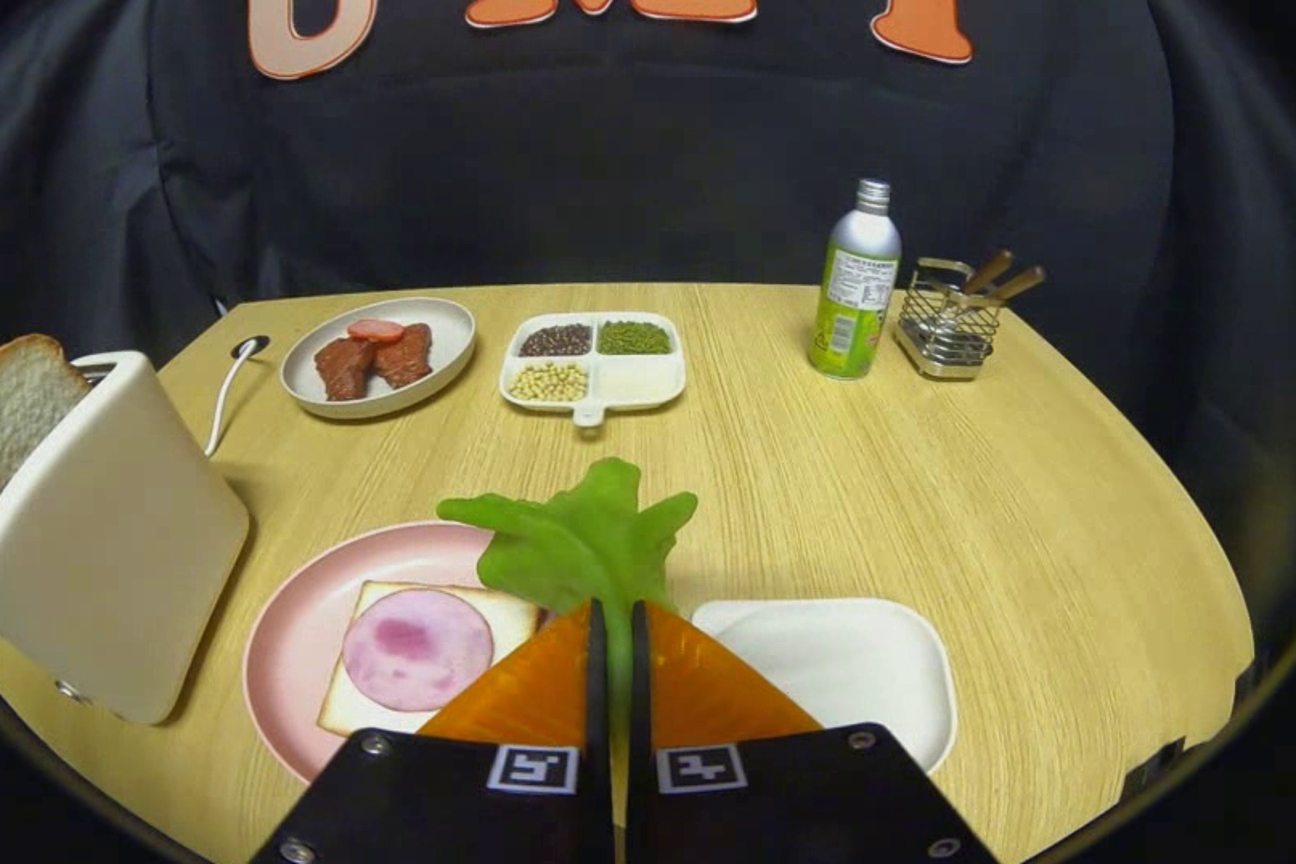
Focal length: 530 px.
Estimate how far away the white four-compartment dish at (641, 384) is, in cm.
47.8
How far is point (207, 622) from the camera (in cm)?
21.6
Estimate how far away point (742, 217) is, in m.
0.679
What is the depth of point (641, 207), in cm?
68.5
